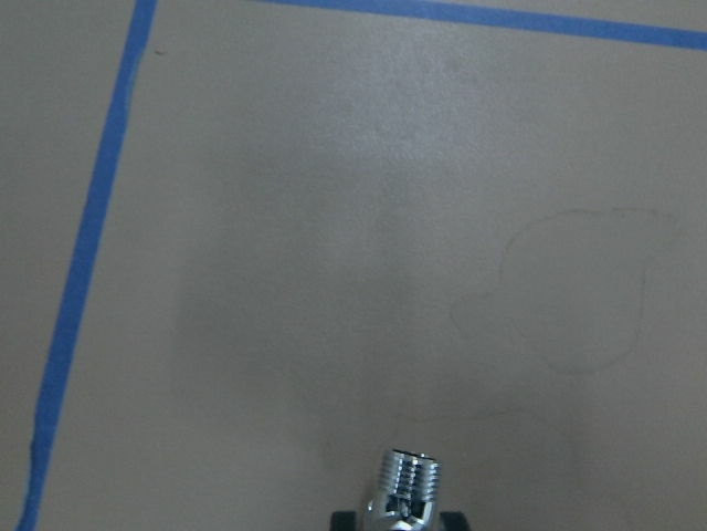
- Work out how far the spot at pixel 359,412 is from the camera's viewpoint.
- 20.5 centimeters
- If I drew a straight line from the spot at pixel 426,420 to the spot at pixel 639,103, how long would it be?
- 17.7 centimeters
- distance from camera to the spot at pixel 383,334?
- 21.2 centimeters
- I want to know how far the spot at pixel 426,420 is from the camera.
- 20.5 centimeters
